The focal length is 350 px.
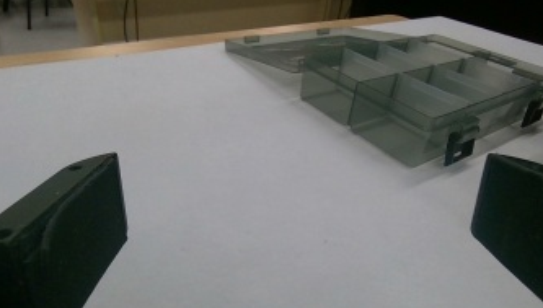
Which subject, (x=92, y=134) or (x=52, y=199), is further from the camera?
(x=92, y=134)

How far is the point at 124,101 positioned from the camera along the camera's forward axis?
0.945 feet

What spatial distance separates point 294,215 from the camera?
0.198 m

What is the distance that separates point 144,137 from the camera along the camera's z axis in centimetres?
24.7

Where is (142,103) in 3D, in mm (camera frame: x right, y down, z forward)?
(-107, -42, 289)

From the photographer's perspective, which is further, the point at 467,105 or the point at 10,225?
the point at 467,105

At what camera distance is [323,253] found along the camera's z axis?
0.177m

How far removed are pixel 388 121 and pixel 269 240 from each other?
12.6 centimetres

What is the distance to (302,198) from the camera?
21.1cm

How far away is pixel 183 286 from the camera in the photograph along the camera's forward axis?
0.153m

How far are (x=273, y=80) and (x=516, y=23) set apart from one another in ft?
3.643

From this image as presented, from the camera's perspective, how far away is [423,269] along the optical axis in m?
0.175

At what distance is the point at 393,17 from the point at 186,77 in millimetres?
548

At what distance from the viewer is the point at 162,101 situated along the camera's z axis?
294 millimetres

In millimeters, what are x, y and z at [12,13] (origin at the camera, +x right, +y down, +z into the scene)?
(-2143, -1160, 2832)

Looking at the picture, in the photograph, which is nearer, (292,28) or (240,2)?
(292,28)

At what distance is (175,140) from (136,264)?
4.23 inches

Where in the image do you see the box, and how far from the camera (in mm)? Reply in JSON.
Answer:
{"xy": [413, 87], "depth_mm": 277}
